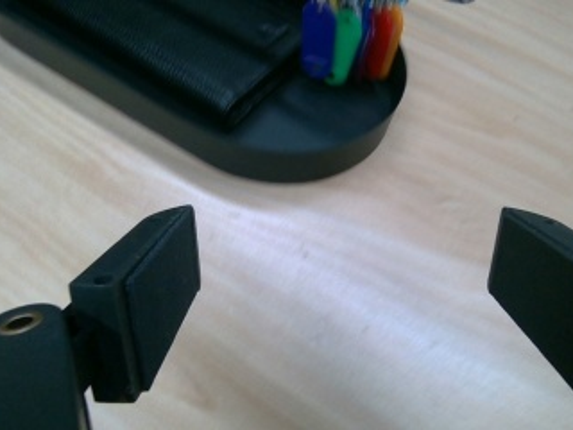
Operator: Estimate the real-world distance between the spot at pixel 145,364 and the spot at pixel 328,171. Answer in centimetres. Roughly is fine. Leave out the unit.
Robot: 16
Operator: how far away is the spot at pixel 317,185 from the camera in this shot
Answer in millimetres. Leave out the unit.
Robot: 220
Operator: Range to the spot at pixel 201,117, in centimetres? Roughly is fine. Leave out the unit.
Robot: 23
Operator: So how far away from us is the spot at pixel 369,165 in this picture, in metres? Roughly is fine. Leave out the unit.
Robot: 0.23
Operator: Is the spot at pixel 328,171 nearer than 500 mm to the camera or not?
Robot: yes
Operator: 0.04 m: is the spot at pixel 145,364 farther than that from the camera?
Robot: yes
